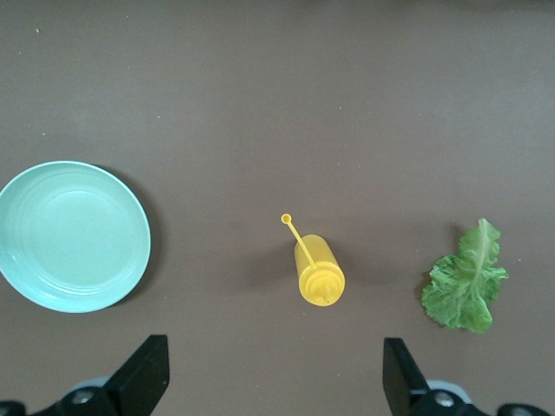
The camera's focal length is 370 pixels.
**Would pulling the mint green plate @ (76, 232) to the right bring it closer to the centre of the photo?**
yes

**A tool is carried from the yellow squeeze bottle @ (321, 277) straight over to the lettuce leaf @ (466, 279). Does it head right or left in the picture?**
right

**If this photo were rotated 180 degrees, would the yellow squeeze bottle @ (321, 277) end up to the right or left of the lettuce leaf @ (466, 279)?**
right

